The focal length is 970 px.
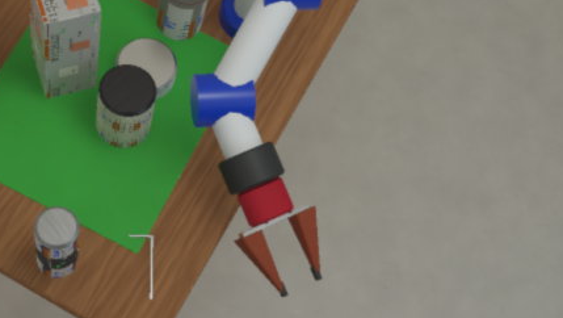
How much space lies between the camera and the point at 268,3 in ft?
3.831

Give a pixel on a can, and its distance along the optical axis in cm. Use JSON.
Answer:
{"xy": [57, 241], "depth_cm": 111.0}

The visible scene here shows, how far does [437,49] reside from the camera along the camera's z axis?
7.266 ft

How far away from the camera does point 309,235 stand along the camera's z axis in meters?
1.204

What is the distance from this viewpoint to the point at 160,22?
136.8cm

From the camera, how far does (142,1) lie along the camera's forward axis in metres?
1.405

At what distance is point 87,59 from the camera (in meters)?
1.253
